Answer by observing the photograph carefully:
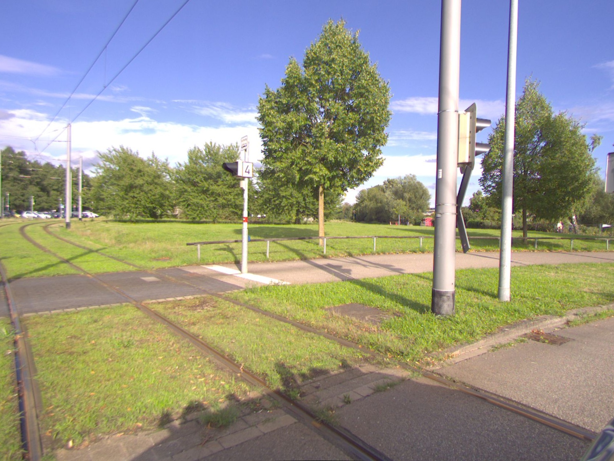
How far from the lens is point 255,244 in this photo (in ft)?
53.7

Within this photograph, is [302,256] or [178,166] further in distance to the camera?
[178,166]

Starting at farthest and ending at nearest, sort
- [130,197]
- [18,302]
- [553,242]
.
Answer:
[130,197], [553,242], [18,302]

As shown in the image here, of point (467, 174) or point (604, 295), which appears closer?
point (467, 174)

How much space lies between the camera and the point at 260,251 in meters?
14.5

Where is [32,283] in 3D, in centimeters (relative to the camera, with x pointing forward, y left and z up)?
(835, 585, -108)

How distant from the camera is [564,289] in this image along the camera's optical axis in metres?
7.62

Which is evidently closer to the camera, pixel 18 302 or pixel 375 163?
pixel 18 302

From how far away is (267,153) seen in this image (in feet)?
54.4

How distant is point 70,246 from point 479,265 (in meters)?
16.8

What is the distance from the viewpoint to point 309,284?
26.1 ft

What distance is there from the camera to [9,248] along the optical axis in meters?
15.8

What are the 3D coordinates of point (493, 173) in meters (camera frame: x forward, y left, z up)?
(21.50, -10.72, 3.14)

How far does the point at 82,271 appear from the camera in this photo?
10264 mm

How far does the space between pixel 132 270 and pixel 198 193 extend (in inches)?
1373

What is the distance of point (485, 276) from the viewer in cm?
888

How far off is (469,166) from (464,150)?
1.02 ft

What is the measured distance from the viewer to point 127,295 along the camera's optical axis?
739cm

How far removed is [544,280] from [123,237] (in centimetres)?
2282

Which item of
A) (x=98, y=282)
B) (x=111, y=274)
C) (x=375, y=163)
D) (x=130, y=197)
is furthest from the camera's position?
(x=130, y=197)

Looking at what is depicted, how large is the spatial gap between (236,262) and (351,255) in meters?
4.32

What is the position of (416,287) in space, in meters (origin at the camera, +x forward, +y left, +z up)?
(8.04, -2.33, -1.16)

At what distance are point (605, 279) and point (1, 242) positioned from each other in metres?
23.7
